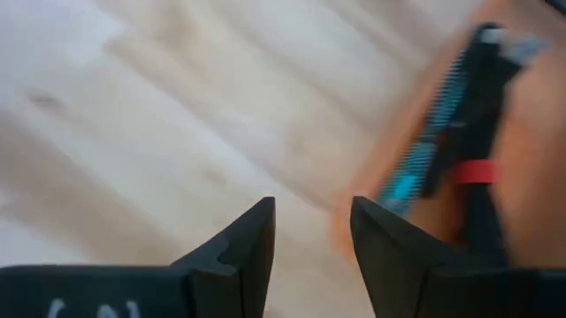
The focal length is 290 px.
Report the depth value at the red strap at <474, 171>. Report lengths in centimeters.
18.0 cm

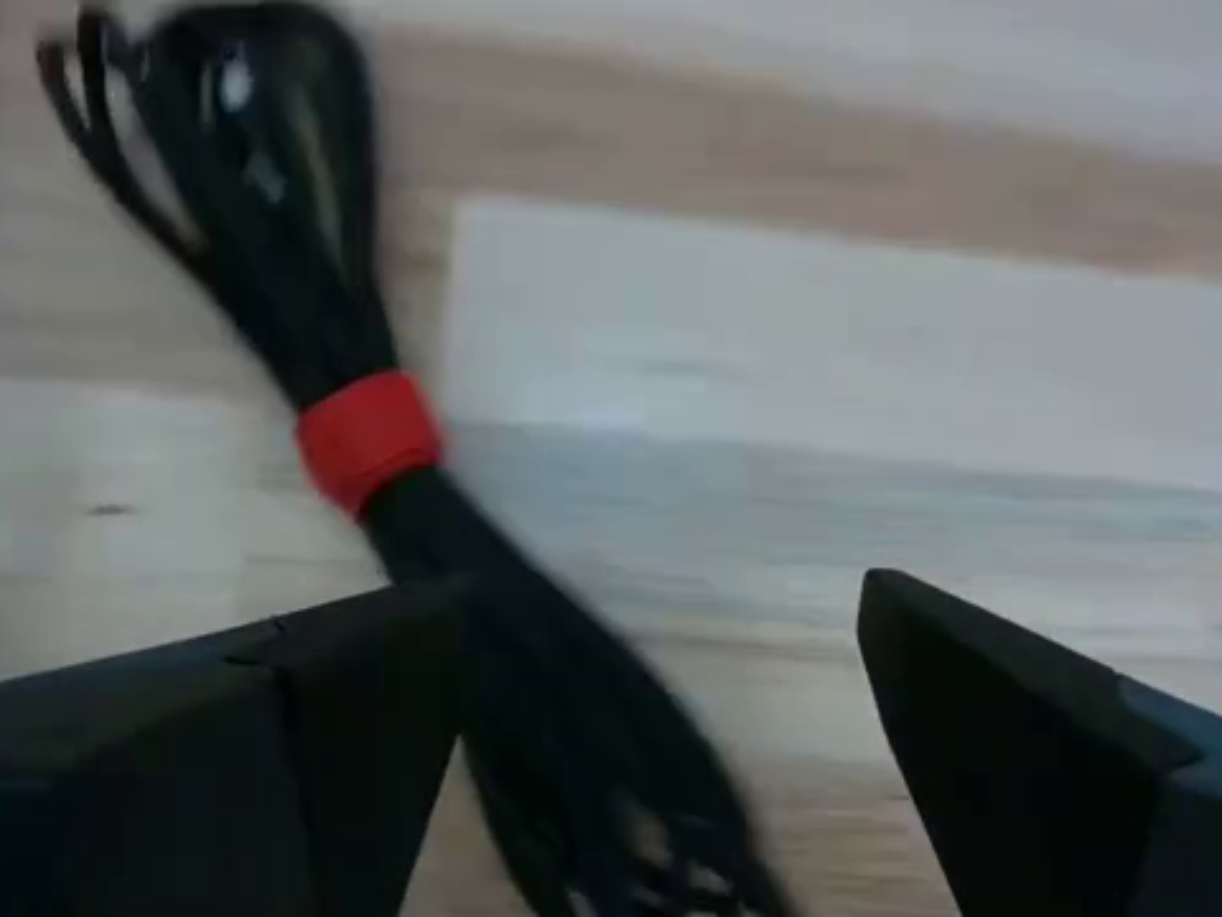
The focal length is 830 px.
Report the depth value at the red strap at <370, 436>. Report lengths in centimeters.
12.9 cm

